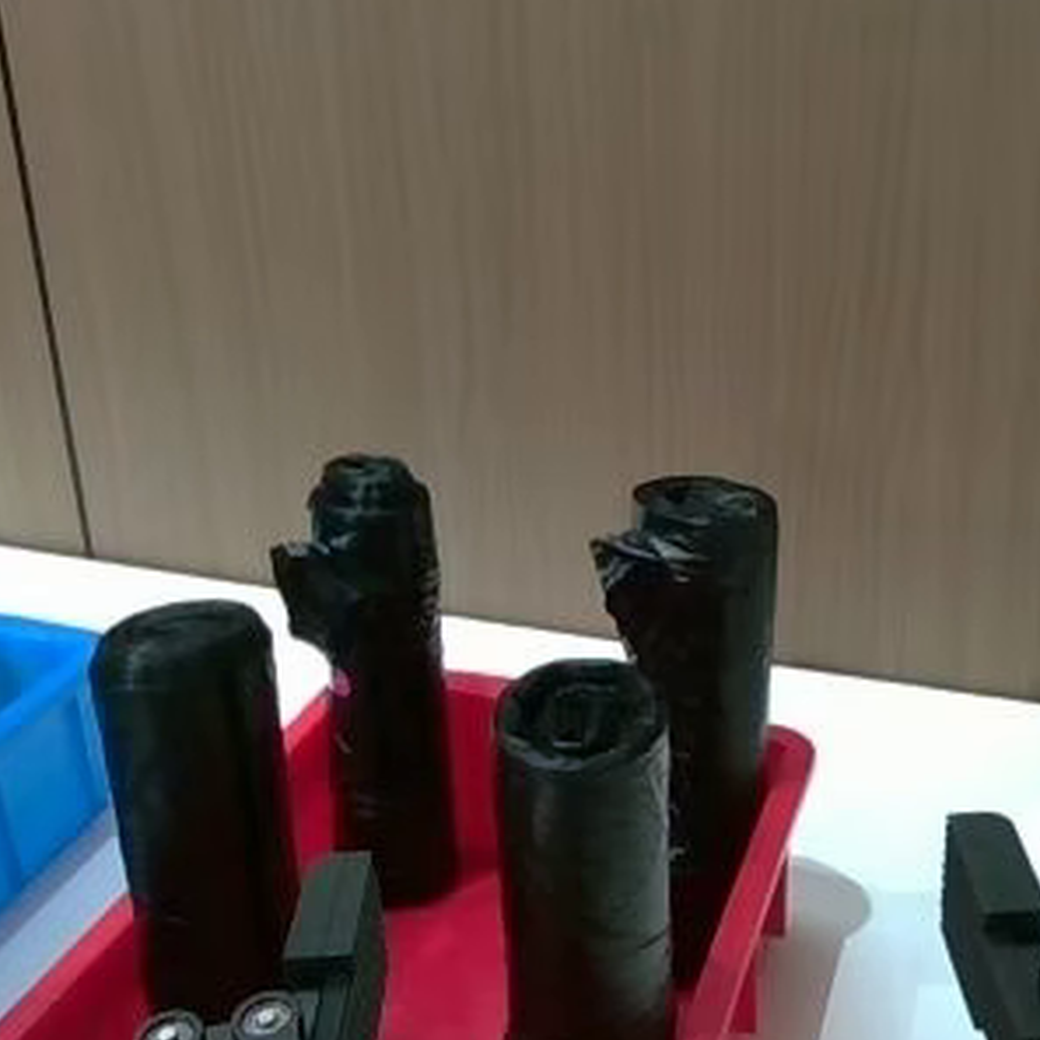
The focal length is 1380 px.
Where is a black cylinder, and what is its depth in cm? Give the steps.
Pixel: (579, 723)
Edge pixels: (505, 922), (667, 922)
Size in pixels = 667 - 505 = 162 px
True size ≈ 3.8 cm
Distance = focal length × true size / size in pixels = 1380 × 3.8 / 162 = 32.4 cm
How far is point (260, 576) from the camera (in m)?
0.736
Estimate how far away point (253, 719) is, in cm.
35.2
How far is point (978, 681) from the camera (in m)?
0.630
